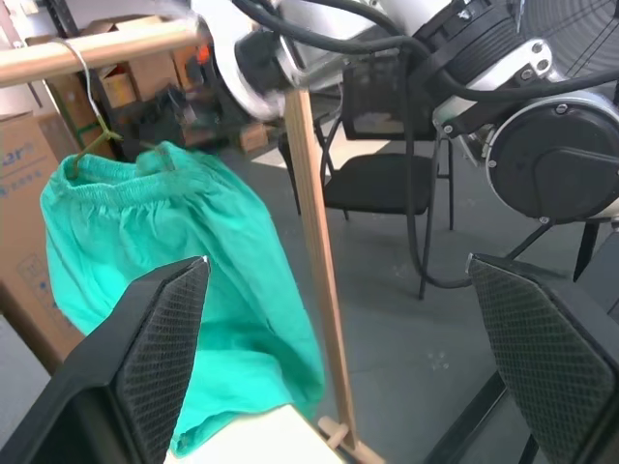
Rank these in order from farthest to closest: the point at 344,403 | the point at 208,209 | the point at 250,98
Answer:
the point at 344,403 > the point at 208,209 > the point at 250,98

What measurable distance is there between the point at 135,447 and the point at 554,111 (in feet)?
0.768

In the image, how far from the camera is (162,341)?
0.074m

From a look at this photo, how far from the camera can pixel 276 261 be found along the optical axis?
373 millimetres

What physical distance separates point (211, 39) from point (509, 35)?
183 mm

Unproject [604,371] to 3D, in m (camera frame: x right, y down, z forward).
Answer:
(0.057, 0.027, 0.073)

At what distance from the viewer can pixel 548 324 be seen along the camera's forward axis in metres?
0.073

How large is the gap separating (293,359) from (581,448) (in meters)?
0.363

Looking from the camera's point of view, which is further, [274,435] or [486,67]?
[274,435]

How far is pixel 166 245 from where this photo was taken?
365 millimetres

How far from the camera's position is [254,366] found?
356 millimetres

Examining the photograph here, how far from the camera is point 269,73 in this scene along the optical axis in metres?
0.258

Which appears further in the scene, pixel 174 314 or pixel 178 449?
pixel 178 449

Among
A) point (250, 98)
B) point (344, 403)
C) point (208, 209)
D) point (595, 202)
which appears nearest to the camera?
point (595, 202)

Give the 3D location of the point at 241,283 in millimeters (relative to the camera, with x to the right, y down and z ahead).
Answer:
(-67, 49, 374)

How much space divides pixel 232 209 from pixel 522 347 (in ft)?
0.953

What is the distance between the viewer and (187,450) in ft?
1.026

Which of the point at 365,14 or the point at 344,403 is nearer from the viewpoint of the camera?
the point at 365,14

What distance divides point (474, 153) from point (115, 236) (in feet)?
1.060

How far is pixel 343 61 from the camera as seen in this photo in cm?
23.9

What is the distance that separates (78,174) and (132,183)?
0.281ft

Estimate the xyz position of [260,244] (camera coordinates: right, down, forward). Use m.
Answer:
(-0.046, 0.010, 0.361)

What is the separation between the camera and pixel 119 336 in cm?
6.5
